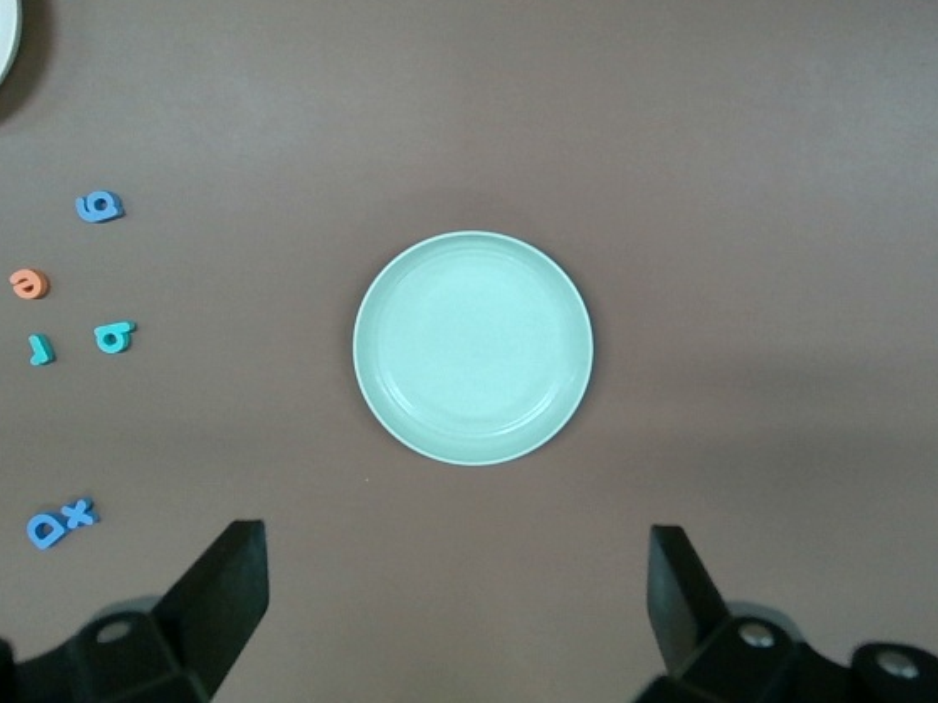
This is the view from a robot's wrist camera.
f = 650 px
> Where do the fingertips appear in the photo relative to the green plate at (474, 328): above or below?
Below.
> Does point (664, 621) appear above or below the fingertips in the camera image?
Below.
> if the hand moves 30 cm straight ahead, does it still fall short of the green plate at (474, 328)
Yep.
